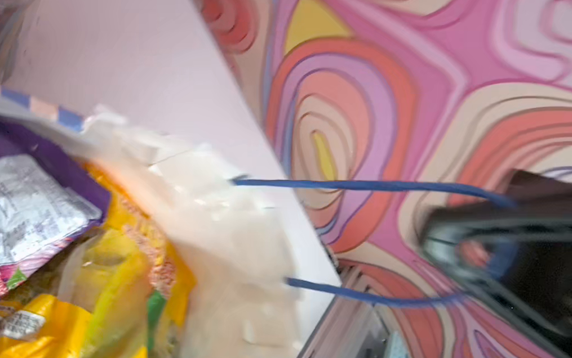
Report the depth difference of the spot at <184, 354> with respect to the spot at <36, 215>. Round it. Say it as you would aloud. nine centimetres
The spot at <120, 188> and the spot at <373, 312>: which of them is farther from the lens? the spot at <373, 312>
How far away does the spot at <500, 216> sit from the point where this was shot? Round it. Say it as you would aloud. eighteen centimetres
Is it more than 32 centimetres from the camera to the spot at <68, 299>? no
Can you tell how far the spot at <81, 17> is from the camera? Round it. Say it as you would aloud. forty-four centimetres
